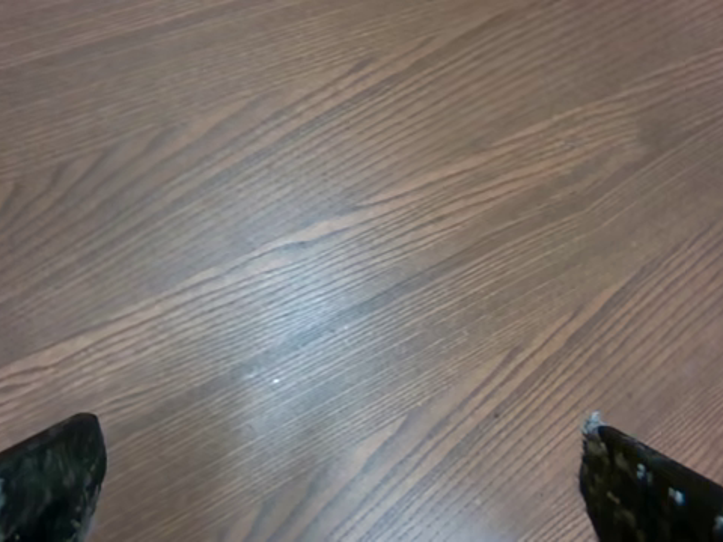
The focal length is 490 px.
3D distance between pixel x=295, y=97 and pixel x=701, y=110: 43.1 cm
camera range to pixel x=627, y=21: 53.2 cm
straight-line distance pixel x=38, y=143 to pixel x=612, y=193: 49.2 cm
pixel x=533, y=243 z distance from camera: 43.4 cm
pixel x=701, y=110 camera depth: 52.4 cm
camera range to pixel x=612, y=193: 46.8 cm
